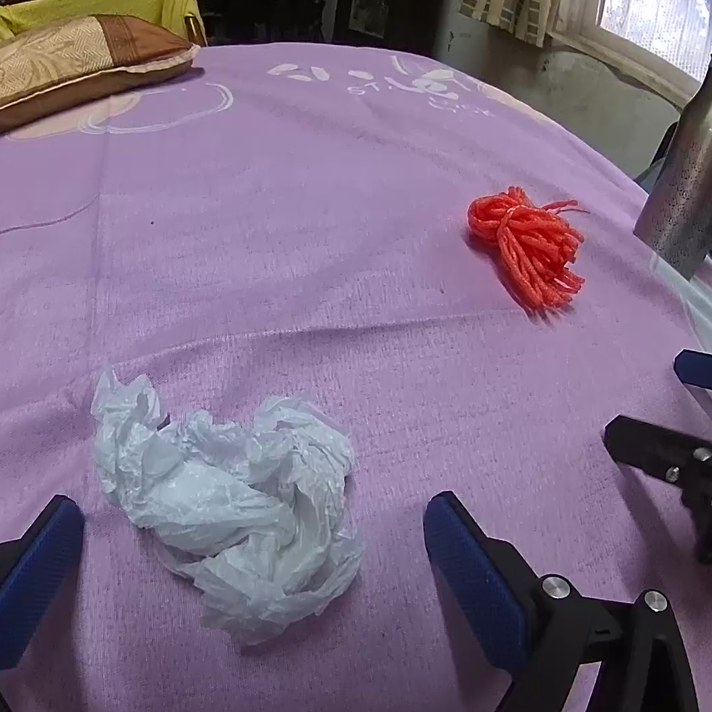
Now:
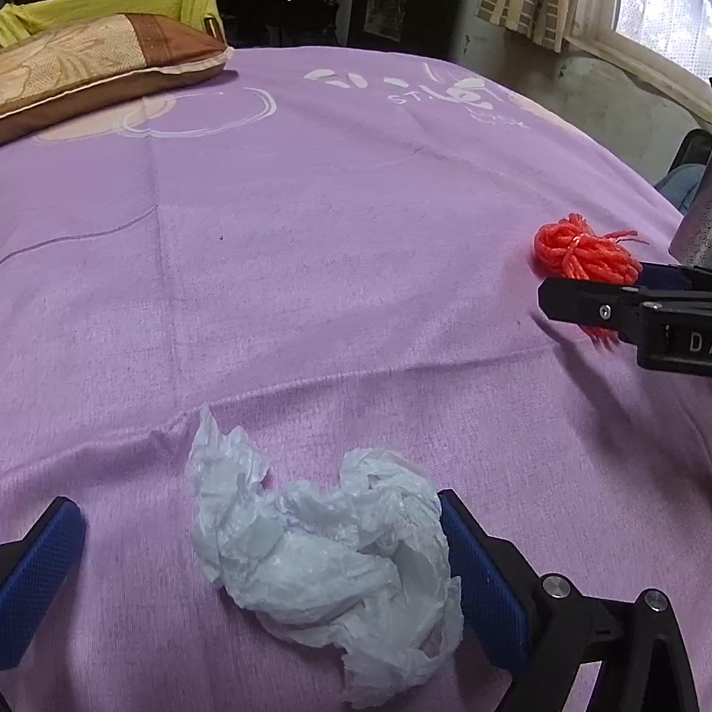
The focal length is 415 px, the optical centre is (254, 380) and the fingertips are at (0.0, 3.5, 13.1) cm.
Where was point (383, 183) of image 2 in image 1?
[318, 166]
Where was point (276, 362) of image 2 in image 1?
[179, 328]
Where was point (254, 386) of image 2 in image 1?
[156, 350]
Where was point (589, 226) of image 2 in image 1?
[527, 198]
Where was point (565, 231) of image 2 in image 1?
[498, 203]
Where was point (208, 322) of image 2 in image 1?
[126, 295]
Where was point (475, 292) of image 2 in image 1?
[389, 262]
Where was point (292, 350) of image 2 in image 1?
[195, 318]
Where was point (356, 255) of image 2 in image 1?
[275, 231]
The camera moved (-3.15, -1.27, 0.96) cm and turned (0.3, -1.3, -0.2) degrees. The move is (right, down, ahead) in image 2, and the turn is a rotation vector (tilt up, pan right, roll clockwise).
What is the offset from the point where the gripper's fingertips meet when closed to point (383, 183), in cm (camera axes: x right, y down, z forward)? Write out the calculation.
In image 1: (318, 166)
Lens distortion: too large to triangulate
Estimated depth ≈ 22.0 cm
Right of the camera ≈ 7.7 cm
Down from the camera ≈ -11.8 cm
Offset = (right, down, depth) − fingertips = (7.7, -11.8, 22.0) − (0.0, 3.5, 13.1) = (7.7, -15.3, 8.9) cm
Would the fingertips close on that exact spot? no
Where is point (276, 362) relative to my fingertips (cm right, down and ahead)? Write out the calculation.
In image 1: (179, 328)
Lens distortion: small
Without the rotation = (179, 328) rotated by (-0.3, 1.3, 0.2) degrees = (189, 330)
Disparity in x = 189 − 276 = -87 px
Pixels from centre = 189 − 254 = -65 px
Depth = (focal length × move right − pixels from centre × move ahead) / disparity = (415 × (-3.15) − (-65) × 0.96) / (-87) = (-1307.25 − (-62.4)) / (-87) = -1244.85 / (-87) = 14.3 cm
Right of the camera = (x − centre x) × depth / focal length = (276 − 254) × 14.3 / 415 = 0.8 cm
Down from the camera = (y − centre y) × depth / focal length = (362 − 380) × 14.3 / 415 = -0.6 cm
Offset = (right, down, depth) − fingertips = (0.8, -0.6, 14.3) − (0.0, 3.5, 13.1) = (0.8, -4.1, 1.2) cm
Would the fingertips close on that exact spot? no
